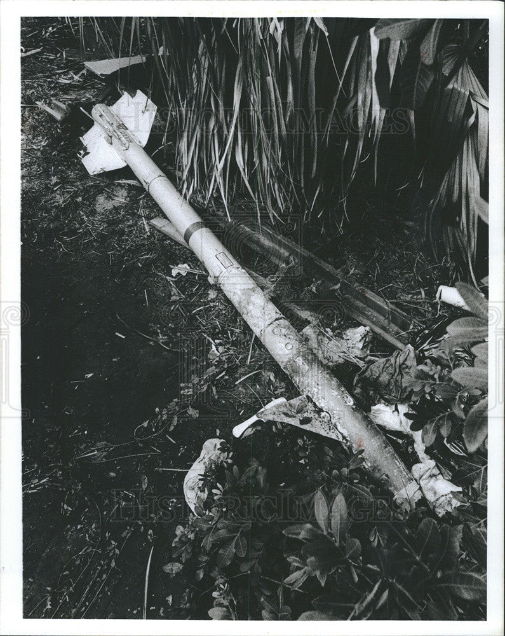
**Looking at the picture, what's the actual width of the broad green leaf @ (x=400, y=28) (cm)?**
about 8.5cm

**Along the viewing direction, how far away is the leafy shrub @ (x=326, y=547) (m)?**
about 2.364m

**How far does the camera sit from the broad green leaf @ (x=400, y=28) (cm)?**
about 240.9cm

